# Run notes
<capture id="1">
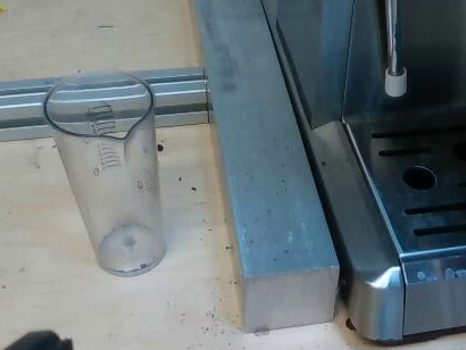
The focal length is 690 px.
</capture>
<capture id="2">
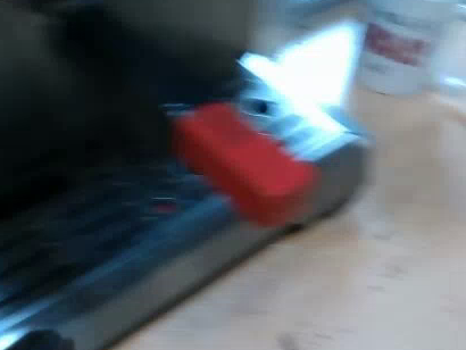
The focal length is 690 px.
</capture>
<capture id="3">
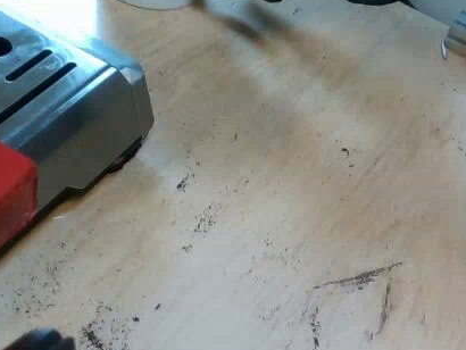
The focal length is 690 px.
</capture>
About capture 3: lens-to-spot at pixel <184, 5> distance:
55.1 cm.
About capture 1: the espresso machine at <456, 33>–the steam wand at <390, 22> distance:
4.6 cm.
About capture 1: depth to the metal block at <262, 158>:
40.8 cm.
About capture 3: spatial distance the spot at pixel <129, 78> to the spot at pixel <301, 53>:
18.3 cm.
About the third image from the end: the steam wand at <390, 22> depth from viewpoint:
37.4 cm.
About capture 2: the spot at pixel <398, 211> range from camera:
49.1 cm.
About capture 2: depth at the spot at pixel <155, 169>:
41.9 cm.
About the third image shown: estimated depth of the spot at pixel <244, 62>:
51.4 cm.
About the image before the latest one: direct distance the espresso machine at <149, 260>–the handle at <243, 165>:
16.5 cm.
